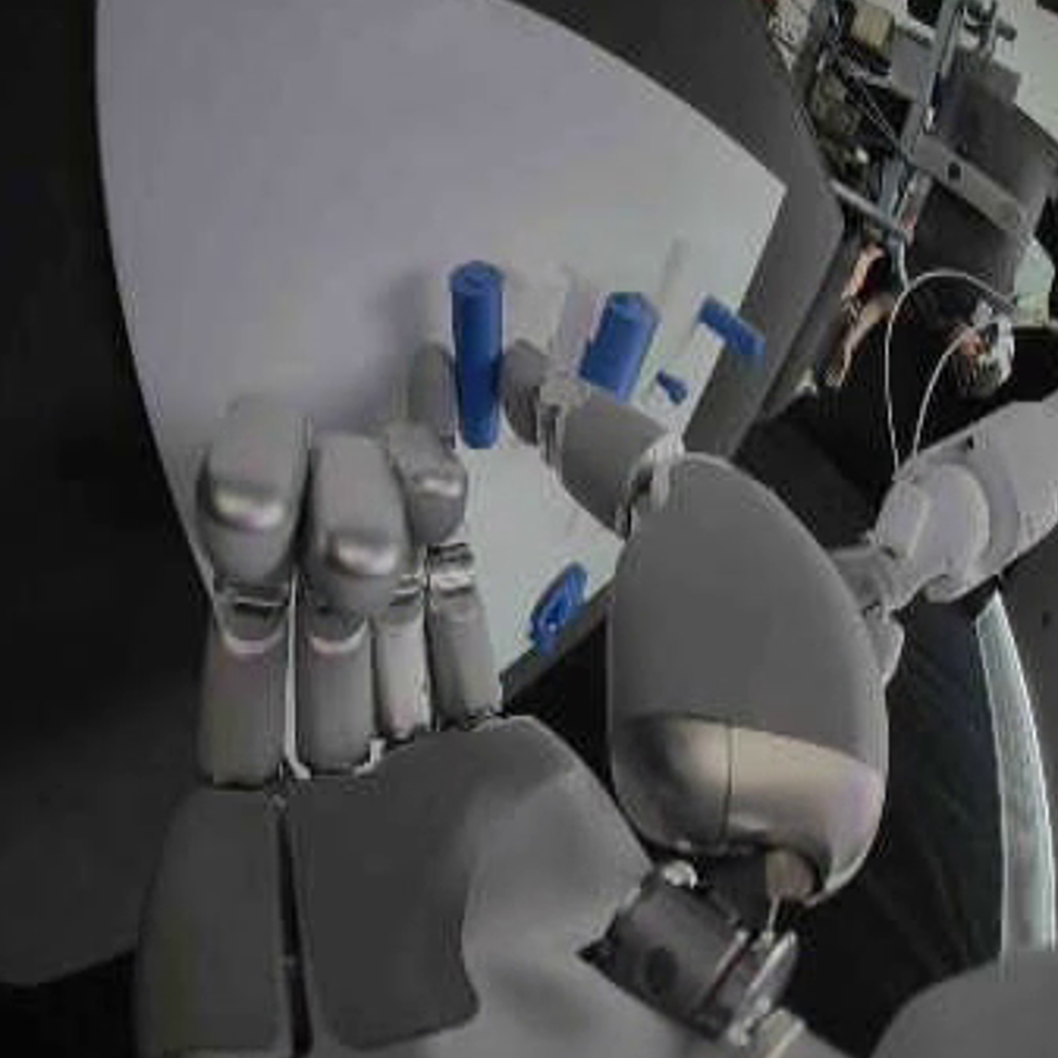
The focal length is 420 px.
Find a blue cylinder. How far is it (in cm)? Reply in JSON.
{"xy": [475, 290], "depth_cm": 10.7}
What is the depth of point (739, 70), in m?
0.157
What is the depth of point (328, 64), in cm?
7.1
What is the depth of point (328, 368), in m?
0.115
